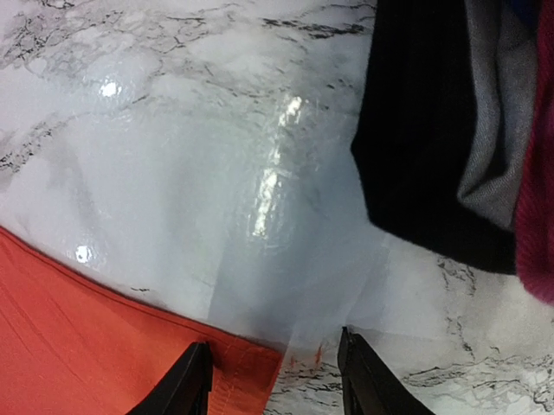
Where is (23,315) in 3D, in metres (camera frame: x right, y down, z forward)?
(-0.134, 0.059, 0.116)

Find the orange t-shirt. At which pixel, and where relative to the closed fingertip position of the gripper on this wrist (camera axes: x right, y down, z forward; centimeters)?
(131, 354), offset (-6.0, 1.2, 1.4)

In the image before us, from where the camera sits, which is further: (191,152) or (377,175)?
(191,152)

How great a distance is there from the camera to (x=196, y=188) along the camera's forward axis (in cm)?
9.2

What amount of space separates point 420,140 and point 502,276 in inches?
2.62

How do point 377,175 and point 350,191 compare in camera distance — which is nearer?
point 377,175

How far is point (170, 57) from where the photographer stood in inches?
3.34

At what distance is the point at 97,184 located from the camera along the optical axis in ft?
0.316

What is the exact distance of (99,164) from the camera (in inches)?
3.73

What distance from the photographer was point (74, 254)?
0.340 feet

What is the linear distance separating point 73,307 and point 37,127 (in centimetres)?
8.0

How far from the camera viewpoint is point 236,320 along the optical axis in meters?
0.098

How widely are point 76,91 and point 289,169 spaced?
0.086m

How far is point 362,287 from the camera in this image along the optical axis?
0.297ft

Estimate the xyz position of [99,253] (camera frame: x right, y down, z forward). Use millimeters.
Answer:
(-66, 18, 101)

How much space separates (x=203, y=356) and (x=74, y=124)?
95mm

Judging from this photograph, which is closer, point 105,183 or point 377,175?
point 377,175

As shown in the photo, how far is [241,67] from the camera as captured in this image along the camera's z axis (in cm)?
8.3
